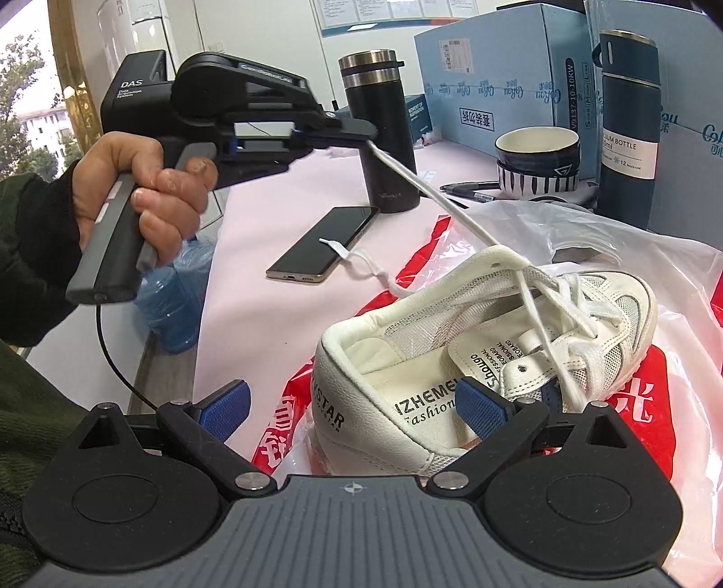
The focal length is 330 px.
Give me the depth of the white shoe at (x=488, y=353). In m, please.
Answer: 0.138
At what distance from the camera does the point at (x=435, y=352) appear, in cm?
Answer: 15.1
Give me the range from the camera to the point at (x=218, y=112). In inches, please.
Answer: 7.0
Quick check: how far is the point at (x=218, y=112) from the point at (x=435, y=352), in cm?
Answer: 19.0
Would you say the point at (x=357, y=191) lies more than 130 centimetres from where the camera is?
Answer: no
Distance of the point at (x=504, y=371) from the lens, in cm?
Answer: 12.5
